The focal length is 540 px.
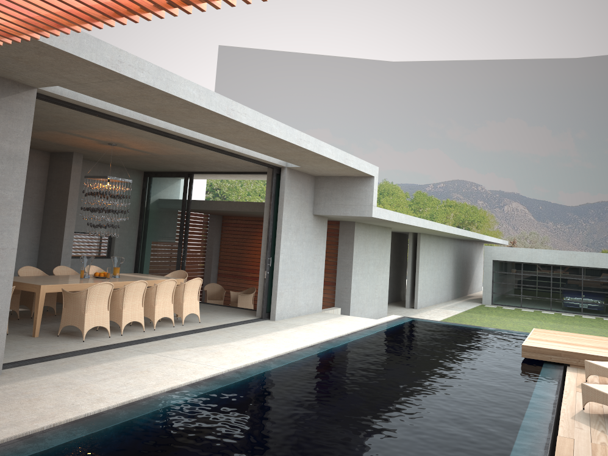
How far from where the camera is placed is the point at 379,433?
5.13 meters

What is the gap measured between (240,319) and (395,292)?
13.6m

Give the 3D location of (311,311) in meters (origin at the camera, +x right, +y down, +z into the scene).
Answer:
(0.19, 1.97, 13.05)

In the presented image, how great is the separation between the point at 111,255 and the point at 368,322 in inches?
262

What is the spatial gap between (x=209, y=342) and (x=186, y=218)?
561cm

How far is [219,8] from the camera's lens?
10.4 ft

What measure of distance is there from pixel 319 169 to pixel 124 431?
770 cm

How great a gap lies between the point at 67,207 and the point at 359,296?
8272mm

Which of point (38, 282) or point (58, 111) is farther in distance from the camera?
point (38, 282)

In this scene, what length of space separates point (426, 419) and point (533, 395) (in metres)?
2.07

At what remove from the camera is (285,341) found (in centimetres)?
934

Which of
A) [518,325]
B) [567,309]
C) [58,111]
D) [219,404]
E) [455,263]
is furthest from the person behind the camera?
[455,263]

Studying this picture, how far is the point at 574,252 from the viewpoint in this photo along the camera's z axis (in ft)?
79.9

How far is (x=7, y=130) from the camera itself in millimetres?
5919

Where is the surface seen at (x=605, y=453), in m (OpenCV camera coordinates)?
(2.71, 2.02, 5.04)

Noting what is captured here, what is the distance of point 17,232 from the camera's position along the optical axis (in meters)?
6.13

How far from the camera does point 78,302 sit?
8091mm

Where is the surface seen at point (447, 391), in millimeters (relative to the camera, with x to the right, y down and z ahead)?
(1761, 2001, 6822)

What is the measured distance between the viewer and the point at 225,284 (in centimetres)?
1754

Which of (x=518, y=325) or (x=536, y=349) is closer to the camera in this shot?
(x=536, y=349)

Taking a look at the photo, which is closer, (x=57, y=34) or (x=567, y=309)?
(x=57, y=34)

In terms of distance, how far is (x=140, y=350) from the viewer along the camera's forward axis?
7.85 m

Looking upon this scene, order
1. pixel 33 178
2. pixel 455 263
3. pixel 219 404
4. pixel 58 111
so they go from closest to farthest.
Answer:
pixel 219 404 → pixel 58 111 → pixel 33 178 → pixel 455 263
